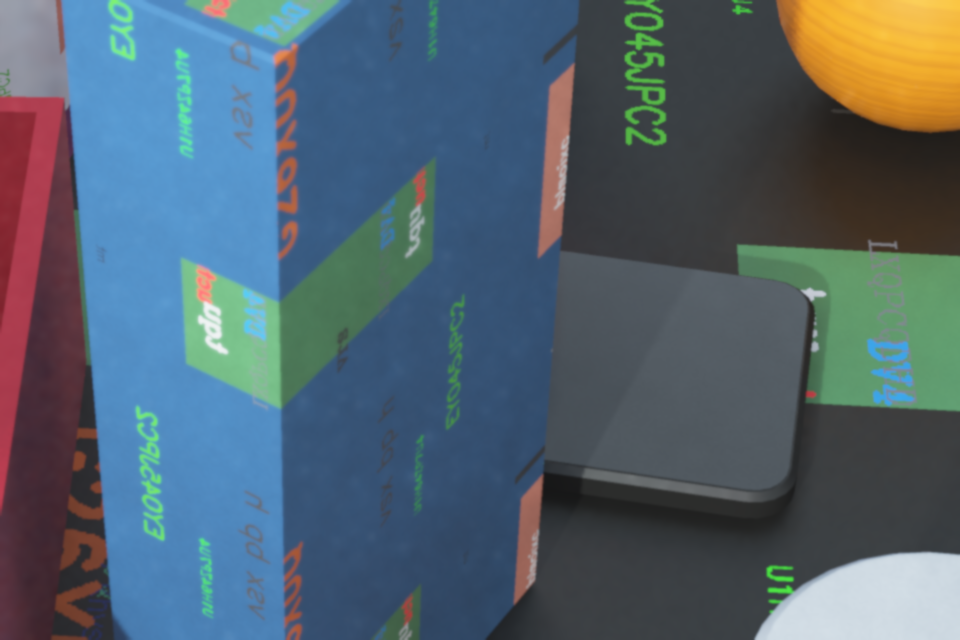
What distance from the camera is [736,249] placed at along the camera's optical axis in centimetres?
63.6

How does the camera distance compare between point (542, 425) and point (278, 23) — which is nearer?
point (278, 23)

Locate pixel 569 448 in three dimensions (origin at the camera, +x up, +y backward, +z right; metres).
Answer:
(-0.028, -0.571, 0.019)

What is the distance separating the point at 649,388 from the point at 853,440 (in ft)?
0.155

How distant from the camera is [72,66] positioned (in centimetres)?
39.5

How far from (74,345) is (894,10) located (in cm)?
21.1

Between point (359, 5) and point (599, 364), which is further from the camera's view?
point (599, 364)

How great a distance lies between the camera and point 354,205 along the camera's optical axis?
1.341 ft

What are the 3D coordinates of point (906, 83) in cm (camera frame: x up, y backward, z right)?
(5.7, -63.7, 10.3)

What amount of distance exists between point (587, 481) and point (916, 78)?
142 mm

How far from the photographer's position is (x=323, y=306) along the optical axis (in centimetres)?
41.3

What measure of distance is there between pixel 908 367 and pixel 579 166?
0.103 metres

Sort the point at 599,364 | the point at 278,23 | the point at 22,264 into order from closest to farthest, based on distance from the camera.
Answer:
1. the point at 278,23
2. the point at 22,264
3. the point at 599,364

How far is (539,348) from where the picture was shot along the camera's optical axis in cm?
50.2

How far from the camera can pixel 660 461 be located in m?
0.569

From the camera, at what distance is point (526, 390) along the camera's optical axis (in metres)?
0.504

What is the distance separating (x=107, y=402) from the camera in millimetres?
440

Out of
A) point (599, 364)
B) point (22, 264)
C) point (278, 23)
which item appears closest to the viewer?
point (278, 23)

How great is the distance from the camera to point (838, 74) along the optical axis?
0.647 metres

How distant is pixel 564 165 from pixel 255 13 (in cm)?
11.1

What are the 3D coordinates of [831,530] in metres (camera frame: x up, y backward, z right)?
(-0.045, -0.567, 0.076)

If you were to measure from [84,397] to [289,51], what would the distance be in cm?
23.2

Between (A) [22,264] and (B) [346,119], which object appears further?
(A) [22,264]
